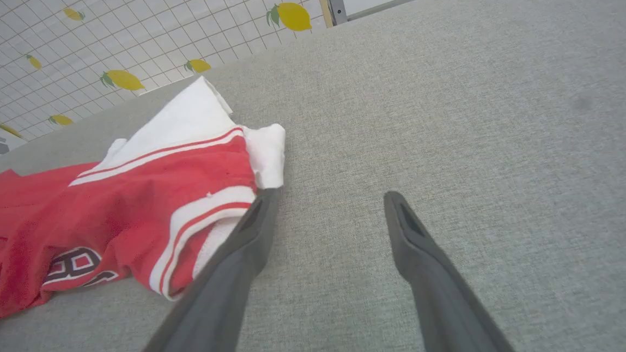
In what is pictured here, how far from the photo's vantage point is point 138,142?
20.9 centimetres

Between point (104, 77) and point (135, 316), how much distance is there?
0.973 meters

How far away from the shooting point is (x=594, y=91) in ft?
0.557

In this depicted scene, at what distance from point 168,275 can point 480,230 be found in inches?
6.77

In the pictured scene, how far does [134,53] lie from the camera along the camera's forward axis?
81.6 cm

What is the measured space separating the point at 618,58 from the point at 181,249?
1.063 feet

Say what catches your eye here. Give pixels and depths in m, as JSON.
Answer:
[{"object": "lemon-patterned grid", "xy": [108, 25], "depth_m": 0.747}]

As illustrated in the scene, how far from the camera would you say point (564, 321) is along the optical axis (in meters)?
0.113

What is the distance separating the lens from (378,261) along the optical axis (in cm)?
15.0

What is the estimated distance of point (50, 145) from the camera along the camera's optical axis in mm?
378

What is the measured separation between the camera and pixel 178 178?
165 millimetres

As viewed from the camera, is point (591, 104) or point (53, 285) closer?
point (591, 104)

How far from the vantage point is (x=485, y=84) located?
198 millimetres

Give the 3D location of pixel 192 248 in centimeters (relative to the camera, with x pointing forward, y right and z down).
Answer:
(14.7, -6.4, 3.9)

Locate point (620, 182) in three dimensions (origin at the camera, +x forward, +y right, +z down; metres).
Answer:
(0.135, 0.169, 0.004)

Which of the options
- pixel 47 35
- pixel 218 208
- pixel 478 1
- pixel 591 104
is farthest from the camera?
pixel 47 35

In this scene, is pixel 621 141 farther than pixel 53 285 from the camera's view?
No

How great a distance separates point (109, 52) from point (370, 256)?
3.306 feet
